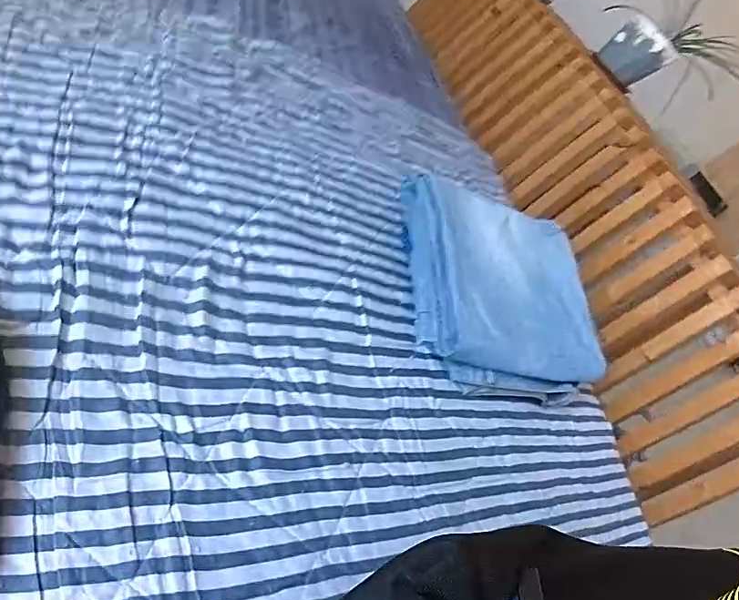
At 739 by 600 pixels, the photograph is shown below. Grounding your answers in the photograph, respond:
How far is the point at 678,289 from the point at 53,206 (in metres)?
0.746

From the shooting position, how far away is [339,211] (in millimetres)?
612

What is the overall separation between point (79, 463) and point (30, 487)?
0.036m

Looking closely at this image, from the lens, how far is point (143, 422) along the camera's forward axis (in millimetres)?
345

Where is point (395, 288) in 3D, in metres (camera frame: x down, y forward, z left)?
(-0.012, 0.596, -0.027)

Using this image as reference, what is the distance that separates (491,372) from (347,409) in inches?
7.01

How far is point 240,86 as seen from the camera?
63.7cm

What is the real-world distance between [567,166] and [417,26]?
672mm

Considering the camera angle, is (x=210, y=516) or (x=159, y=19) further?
(x=159, y=19)

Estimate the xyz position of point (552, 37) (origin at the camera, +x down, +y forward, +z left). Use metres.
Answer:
(-0.532, 0.983, -0.319)

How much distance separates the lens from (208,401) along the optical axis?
385mm

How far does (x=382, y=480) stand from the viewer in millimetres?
432

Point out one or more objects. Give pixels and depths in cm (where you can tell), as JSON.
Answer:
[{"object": "black pants", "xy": [608, 575]}, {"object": "striped bed", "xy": [198, 320], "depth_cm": 41.7}]

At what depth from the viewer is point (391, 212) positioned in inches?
26.83

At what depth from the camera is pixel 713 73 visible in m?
2.237

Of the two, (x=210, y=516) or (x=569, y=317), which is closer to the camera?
(x=210, y=516)

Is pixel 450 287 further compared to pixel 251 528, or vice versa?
pixel 450 287

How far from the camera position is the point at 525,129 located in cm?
98.4
